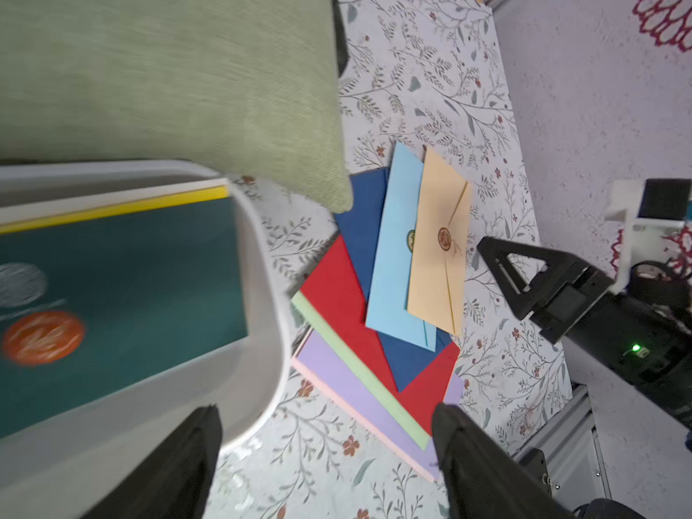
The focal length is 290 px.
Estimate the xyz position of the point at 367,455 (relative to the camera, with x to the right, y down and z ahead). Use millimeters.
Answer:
(20, 178, 284)

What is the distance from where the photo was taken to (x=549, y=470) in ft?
1.507

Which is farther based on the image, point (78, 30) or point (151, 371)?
point (151, 371)

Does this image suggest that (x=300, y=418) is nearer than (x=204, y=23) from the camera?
No

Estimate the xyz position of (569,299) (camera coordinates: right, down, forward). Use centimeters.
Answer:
(18.1, 3.0, 24.4)

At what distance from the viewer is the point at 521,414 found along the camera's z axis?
44.2cm

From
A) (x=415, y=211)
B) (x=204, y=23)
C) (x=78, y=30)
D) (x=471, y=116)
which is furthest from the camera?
(x=471, y=116)

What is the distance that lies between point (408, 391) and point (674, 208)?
0.859ft

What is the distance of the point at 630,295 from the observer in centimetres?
23.4

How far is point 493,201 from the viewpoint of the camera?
0.470 meters

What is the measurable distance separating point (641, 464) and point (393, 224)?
2.020 ft

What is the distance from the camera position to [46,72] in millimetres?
108

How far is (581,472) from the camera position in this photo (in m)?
0.512

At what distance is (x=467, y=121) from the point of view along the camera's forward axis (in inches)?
18.18

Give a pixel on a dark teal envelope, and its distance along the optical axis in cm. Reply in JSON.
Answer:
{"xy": [119, 278], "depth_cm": 15.1}

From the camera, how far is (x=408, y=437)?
0.312m

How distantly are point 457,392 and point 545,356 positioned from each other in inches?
9.01

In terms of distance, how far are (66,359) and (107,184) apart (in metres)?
0.089
